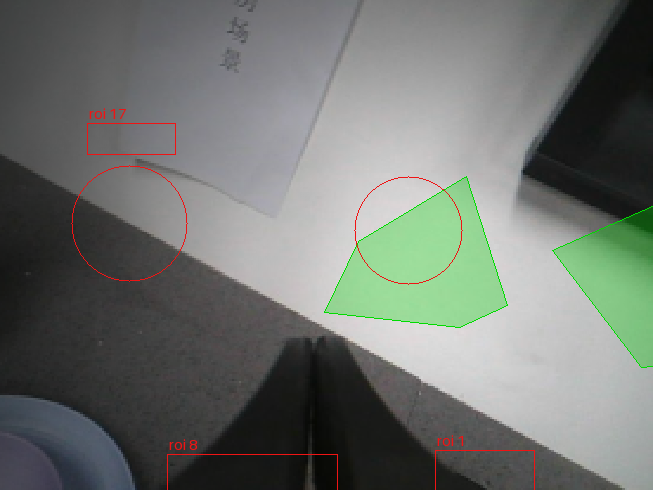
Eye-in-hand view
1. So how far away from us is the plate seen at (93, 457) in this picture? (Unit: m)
Approx. 0.471 metres
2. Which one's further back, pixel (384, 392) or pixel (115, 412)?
Pixel (384, 392)
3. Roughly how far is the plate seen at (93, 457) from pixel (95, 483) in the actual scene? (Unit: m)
Approx. 0.022 metres
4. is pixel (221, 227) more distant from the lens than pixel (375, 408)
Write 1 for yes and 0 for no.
1
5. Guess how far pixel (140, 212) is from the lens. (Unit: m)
Approx. 0.746 metres
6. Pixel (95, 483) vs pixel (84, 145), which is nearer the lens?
Pixel (95, 483)
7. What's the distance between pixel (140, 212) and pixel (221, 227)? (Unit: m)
Approx. 0.119 metres
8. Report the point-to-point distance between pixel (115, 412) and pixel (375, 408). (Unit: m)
Approx. 0.504 metres
